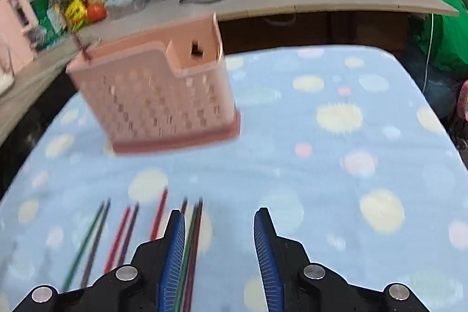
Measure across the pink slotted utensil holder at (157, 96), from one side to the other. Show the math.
Actual size ~ 16.1 cm
Edge pixels: (138, 31), (166, 151)
Size in pixels = sqrt((166 - 138)**2 + (151 - 31)**2) = 123 px
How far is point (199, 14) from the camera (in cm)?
69.6
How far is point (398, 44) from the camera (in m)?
0.746
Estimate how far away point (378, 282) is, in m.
0.196
